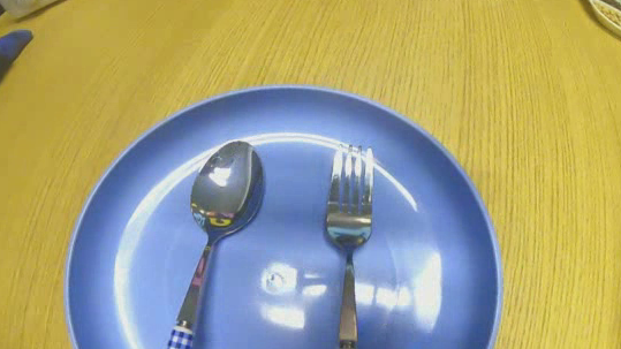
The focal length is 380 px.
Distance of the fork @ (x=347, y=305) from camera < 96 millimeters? No.
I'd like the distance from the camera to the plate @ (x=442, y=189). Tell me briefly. Around 183 millimeters.
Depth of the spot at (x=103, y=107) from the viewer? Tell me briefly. It's about 252 millimeters away.
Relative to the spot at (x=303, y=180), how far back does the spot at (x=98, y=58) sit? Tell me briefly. The spot at (x=98, y=58) is 82 millimeters farther back.
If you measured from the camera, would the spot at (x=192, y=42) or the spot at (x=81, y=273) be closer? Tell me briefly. The spot at (x=81, y=273) is in front.
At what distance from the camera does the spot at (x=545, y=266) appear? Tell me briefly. The depth is 181 millimeters.
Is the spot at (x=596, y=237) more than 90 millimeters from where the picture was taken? Yes.
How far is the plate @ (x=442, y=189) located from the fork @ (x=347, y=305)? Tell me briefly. I get 82 millimeters.
